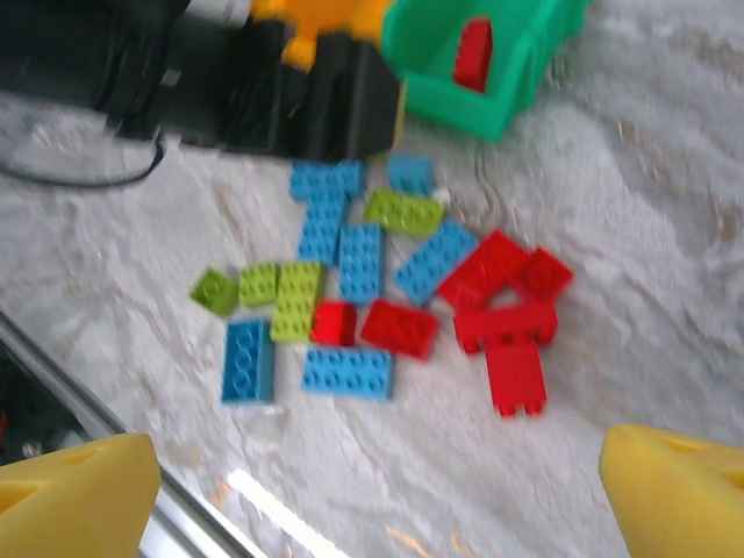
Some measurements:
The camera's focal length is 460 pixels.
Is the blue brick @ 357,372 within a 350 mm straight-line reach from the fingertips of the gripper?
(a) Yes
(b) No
a
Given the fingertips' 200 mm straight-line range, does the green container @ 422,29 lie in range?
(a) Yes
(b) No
b
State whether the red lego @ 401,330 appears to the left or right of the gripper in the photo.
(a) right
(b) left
a
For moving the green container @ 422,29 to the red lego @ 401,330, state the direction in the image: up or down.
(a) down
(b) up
a
